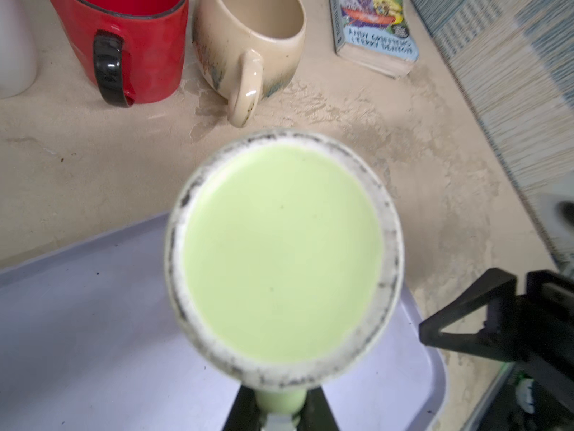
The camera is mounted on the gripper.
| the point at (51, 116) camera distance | 18.7 cm. |
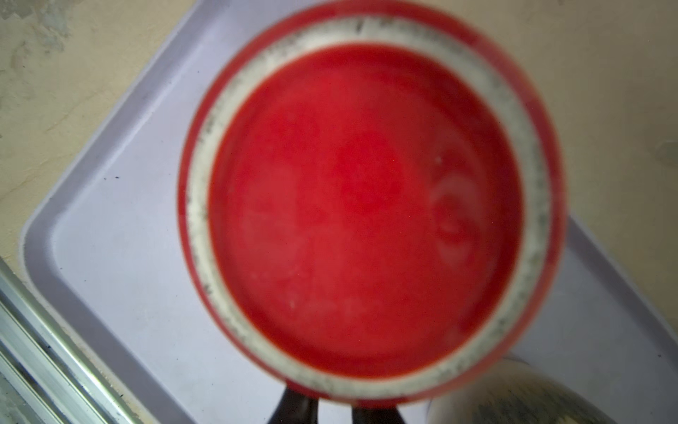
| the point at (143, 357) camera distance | 16.7 cm. |
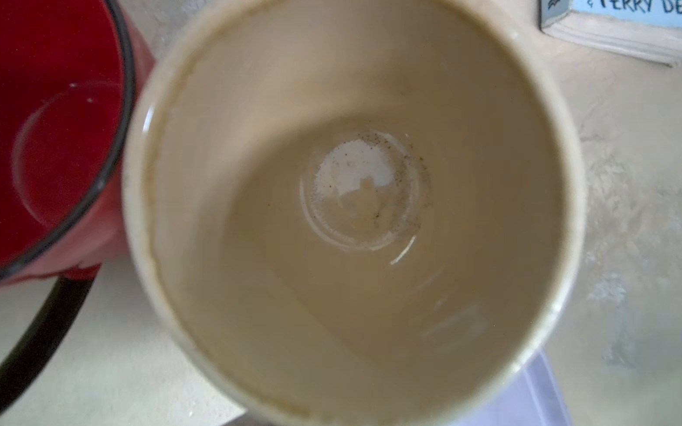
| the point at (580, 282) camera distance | 19.7 cm. |
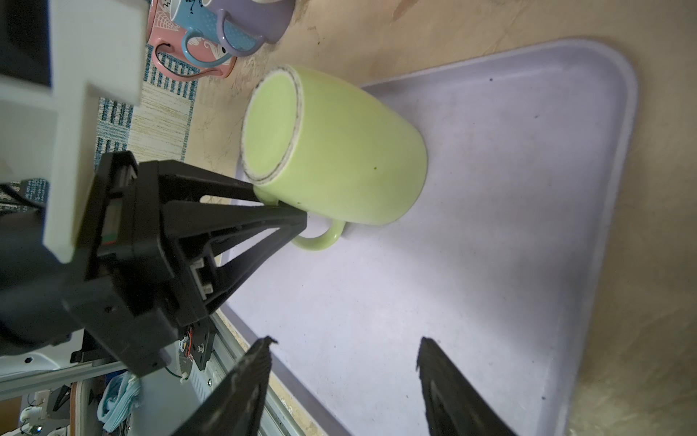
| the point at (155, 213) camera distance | 10.8 cm. |
